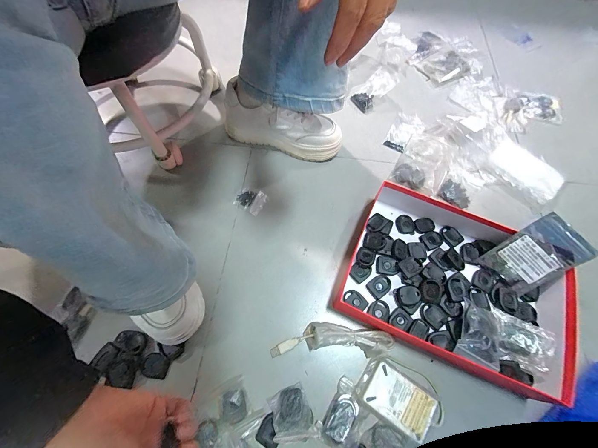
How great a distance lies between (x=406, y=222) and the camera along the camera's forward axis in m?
0.479

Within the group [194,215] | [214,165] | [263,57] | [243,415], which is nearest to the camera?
[243,415]

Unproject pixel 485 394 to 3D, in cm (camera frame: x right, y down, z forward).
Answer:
(27.1, 24.7, 37.5)

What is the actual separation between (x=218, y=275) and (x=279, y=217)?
150 millimetres

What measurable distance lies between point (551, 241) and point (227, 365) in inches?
20.95

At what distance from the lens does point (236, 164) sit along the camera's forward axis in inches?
21.25

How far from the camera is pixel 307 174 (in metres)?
0.537

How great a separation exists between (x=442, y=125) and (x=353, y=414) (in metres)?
0.563

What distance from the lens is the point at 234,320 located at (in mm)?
415

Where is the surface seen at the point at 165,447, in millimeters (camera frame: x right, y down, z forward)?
(-118, 197, 228)

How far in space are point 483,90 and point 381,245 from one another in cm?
50.5

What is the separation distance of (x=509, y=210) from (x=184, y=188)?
24.95 inches

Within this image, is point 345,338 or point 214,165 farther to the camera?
point 214,165

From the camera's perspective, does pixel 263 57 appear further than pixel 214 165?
No

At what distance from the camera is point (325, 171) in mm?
542

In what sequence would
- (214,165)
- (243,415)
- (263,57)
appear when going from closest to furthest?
(243,415)
(263,57)
(214,165)

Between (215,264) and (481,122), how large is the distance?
2.049ft

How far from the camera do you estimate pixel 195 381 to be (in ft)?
1.234

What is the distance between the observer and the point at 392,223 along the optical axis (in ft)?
1.582

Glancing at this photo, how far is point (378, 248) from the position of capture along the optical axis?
458 mm

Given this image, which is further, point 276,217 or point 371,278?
point 276,217

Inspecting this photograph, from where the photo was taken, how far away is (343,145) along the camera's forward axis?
56.7 cm

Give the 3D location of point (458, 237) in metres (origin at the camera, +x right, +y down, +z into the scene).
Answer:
(0.289, 0.025, 0.470)
